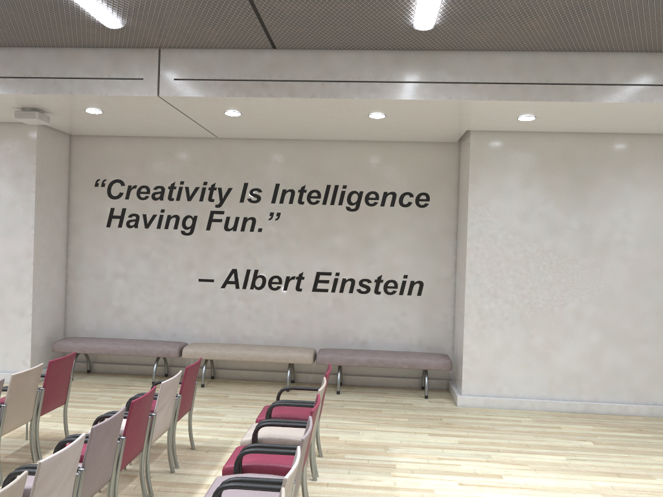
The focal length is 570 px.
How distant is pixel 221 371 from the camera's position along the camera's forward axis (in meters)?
8.35

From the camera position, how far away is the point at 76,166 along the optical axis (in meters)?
8.55

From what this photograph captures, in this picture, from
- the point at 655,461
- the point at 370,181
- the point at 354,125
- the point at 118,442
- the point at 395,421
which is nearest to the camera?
the point at 118,442

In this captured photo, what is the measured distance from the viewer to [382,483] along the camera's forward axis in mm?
4846

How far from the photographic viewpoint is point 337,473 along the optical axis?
503 cm

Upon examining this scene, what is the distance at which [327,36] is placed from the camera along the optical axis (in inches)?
217

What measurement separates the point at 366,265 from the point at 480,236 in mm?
1735

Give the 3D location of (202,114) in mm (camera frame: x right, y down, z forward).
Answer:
(-1540, -1600, 6844)

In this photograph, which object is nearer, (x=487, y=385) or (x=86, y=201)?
(x=487, y=385)

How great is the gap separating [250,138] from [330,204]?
4.94 ft

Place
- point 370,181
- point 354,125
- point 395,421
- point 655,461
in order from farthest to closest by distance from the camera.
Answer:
point 370,181 → point 354,125 → point 395,421 → point 655,461

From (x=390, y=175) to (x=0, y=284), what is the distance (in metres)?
5.55

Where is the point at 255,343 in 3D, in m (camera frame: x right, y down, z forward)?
(-1.11, 1.39, 8.38)

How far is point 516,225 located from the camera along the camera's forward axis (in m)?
7.26

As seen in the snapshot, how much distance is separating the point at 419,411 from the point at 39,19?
583 centimetres

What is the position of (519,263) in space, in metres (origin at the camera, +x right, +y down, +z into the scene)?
(2.38, 0.18, 7.26)

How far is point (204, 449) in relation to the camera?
551cm

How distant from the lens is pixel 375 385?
819 cm

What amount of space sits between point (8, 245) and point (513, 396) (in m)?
6.95

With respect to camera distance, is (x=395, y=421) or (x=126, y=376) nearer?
(x=395, y=421)

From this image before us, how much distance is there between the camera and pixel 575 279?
7.22 m

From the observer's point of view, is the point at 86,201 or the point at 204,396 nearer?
the point at 204,396

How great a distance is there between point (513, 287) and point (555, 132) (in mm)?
2007
